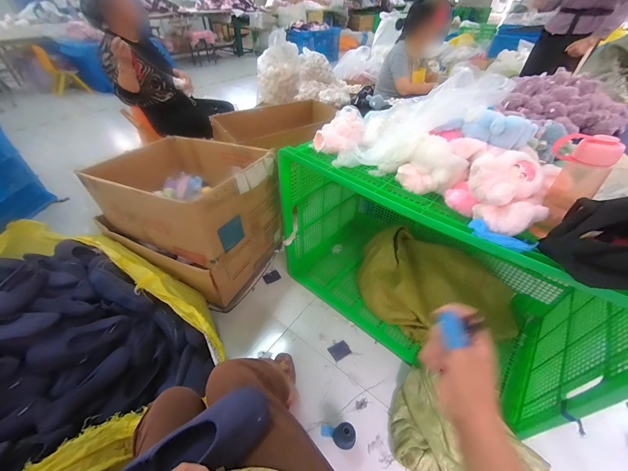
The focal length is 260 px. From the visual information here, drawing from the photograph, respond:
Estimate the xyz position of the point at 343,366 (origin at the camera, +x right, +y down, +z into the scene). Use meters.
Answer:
(0.114, 0.509, 1.028)

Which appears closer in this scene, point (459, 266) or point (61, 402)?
point (61, 402)

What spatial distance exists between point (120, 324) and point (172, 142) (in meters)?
0.950

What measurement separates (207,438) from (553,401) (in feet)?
3.023

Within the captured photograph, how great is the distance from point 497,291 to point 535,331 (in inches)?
11.80

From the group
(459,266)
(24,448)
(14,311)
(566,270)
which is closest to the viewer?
(566,270)

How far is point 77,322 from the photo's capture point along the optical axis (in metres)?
0.861

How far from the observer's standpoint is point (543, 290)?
1.061 meters

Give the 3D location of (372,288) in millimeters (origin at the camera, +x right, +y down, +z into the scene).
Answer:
(262, 238, 1179)

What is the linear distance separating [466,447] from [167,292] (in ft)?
3.223

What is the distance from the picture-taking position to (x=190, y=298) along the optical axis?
3.365ft

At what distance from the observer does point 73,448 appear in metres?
0.598

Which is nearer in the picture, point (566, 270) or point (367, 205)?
point (566, 270)

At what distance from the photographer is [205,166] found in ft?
4.852

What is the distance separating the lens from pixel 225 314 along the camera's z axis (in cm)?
117.5

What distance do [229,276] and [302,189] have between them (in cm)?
47.3

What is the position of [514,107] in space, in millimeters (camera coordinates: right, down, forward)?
(1095, -700, 1442)

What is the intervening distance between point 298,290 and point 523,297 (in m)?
1.045

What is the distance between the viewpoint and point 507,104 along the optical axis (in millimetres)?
1431

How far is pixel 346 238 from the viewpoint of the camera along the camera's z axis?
4.975 feet

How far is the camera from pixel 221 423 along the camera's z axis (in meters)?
0.446

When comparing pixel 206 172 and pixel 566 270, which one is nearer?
pixel 566 270

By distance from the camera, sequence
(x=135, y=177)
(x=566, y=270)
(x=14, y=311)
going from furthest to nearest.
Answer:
1. (x=135, y=177)
2. (x=14, y=311)
3. (x=566, y=270)
